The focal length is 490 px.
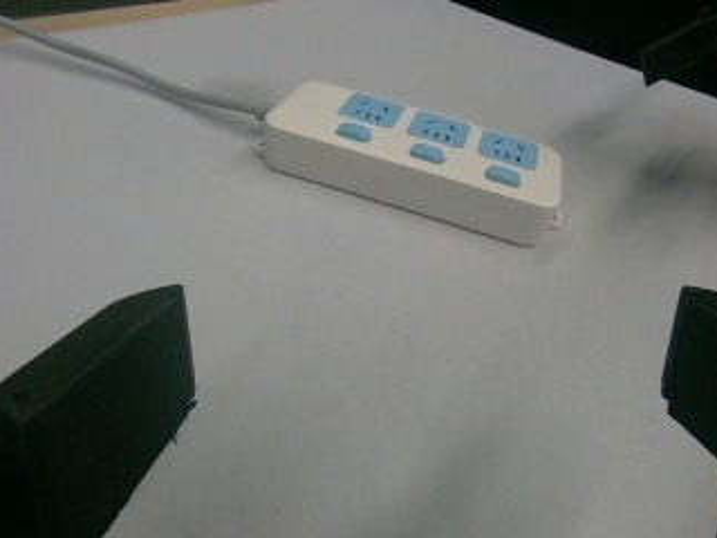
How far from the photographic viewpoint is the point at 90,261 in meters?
0.22

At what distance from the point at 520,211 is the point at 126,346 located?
21.6 cm

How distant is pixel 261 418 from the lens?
0.18 m

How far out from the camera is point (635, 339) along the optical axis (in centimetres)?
22.3

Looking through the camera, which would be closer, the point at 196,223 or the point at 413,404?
the point at 413,404

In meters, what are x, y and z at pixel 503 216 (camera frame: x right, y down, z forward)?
(0.076, -0.028, 0.252)

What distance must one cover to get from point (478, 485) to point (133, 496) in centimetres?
11.2

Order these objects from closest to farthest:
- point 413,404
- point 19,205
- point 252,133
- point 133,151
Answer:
point 413,404
point 19,205
point 133,151
point 252,133

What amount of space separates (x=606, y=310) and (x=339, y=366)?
5.40 inches

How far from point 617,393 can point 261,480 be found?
0.15 meters

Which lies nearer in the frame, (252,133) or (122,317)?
(122,317)

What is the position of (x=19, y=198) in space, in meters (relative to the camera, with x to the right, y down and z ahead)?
(-0.165, -0.034, 0.244)

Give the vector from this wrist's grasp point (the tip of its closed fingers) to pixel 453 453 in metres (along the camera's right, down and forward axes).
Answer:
(0.019, 0.059, 0.061)

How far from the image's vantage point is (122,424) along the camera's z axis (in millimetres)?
69

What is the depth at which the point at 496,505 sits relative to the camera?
6.37 inches

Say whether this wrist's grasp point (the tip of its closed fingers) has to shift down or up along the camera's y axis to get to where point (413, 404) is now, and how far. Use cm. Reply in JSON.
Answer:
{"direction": "down", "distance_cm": 4.5}

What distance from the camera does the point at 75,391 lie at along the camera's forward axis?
6.1 centimetres

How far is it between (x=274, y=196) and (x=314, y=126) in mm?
45

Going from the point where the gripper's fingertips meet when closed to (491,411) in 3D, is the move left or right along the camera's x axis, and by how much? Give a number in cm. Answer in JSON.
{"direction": "right", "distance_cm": 3.7}

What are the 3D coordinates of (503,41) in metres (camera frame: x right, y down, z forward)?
(0.152, -0.239, 0.501)

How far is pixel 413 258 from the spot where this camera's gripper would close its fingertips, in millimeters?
134

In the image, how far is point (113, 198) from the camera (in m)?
0.25

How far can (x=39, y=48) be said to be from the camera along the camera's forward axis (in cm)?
36.0

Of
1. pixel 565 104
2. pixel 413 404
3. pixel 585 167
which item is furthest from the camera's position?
pixel 565 104

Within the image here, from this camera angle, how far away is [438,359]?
203 millimetres

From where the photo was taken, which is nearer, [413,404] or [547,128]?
[413,404]

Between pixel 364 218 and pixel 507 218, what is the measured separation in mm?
76
